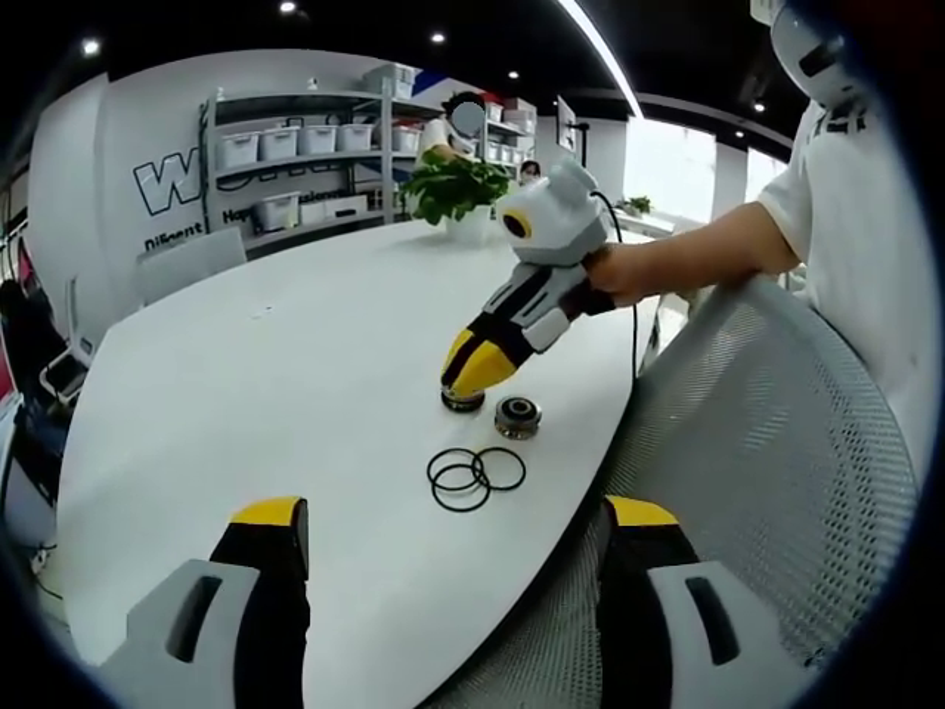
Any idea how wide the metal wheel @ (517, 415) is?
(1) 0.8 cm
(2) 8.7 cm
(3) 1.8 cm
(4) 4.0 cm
(4) 4.0 cm
